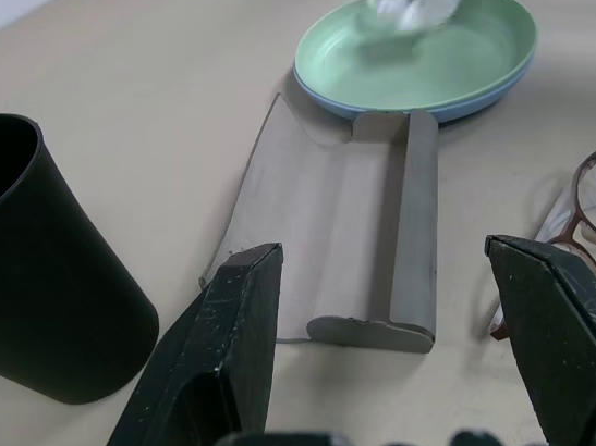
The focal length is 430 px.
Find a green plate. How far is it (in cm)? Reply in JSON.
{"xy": [355, 62], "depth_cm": 35.1}
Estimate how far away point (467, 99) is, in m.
0.27
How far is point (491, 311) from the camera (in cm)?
19.2
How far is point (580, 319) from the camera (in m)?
0.07
